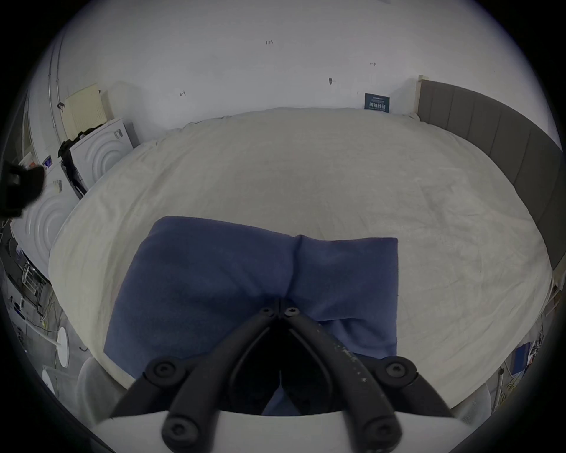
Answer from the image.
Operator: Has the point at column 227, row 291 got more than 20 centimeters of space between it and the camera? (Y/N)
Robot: N
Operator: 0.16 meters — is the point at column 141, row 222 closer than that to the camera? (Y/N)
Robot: N
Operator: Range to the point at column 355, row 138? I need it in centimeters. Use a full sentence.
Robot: The point at column 355, row 138 is at a depth of 35.6 centimeters.
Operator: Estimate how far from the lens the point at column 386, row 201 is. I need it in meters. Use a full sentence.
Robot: Relative to the camera, the point at column 386, row 201 sits at a depth of 0.199 meters.
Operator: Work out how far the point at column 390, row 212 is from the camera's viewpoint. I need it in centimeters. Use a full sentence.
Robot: The point at column 390, row 212 is at a depth of 18.6 centimeters.
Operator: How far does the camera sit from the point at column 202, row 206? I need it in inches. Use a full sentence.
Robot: The camera is separated from the point at column 202, row 206 by 8.8 inches.
